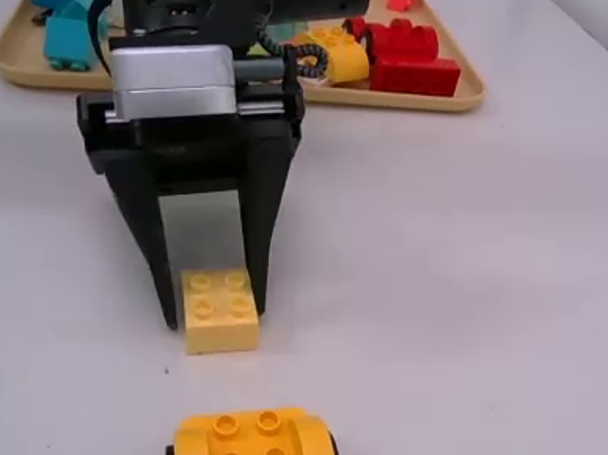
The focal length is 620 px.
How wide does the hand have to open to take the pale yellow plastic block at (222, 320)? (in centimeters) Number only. 3.0
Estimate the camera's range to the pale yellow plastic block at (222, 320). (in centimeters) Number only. 27.3
